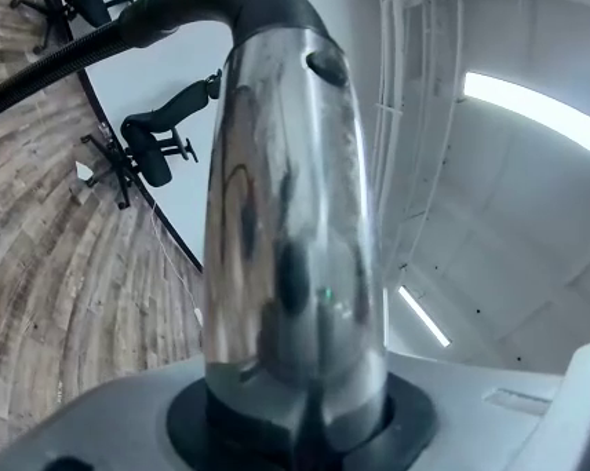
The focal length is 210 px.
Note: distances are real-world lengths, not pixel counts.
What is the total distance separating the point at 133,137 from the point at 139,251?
89.0 cm

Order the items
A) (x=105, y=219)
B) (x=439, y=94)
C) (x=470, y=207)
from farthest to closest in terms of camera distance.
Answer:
(x=470, y=207), (x=439, y=94), (x=105, y=219)

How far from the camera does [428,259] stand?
3364 millimetres

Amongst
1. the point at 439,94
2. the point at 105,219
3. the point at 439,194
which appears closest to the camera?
the point at 105,219

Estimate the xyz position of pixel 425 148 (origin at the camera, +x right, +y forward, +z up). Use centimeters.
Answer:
(172.4, 240.0, 116.1)

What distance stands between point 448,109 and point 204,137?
279.1 cm

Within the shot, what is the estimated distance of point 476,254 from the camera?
2410 millimetres

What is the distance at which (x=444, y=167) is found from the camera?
8.163ft

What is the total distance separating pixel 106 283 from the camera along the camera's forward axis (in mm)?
962

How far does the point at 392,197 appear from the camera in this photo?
286.8 centimetres

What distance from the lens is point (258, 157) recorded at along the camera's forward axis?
0.205 feet

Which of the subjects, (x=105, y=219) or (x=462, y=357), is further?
(x=462, y=357)

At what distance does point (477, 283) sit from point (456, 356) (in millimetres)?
1642

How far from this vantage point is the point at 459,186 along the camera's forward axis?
2367 millimetres

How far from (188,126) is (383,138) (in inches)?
91.80

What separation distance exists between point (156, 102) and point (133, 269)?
149.2 cm

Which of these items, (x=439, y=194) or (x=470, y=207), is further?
(x=439, y=194)

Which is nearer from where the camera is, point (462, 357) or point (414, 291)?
point (462, 357)

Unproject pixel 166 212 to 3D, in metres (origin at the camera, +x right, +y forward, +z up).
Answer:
(-1.494, 2.179, 0.269)

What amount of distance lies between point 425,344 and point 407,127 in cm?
411.5

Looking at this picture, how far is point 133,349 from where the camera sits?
96.9 centimetres

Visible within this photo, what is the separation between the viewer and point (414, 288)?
387.5 cm

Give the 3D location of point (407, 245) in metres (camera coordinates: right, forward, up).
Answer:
(2.024, 3.510, -0.183)
